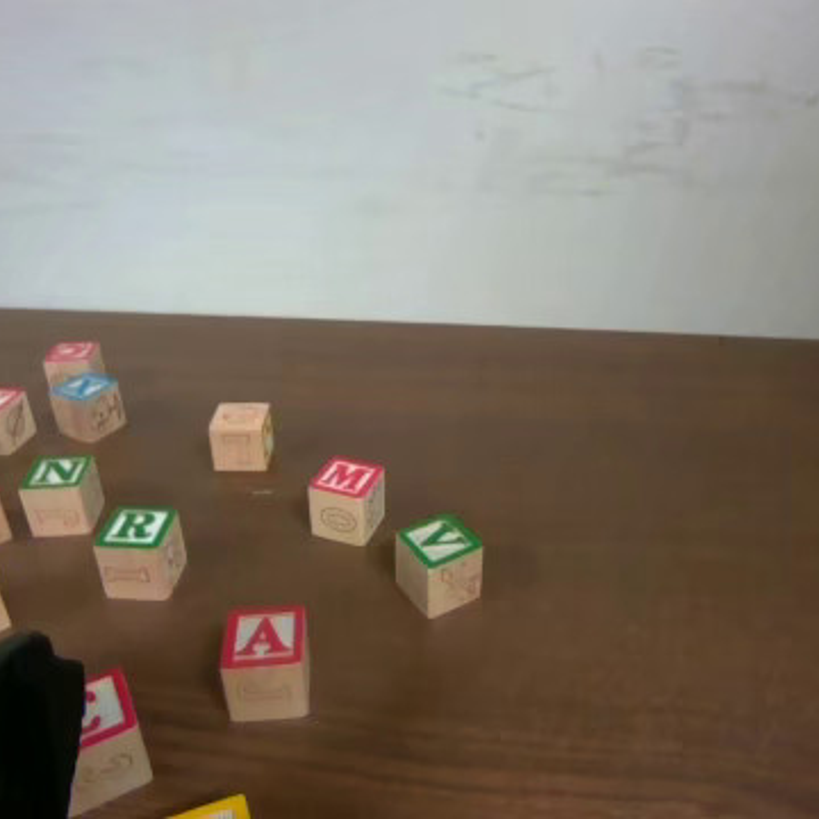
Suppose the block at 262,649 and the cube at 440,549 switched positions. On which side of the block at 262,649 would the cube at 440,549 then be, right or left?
left
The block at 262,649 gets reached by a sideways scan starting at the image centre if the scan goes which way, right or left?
left
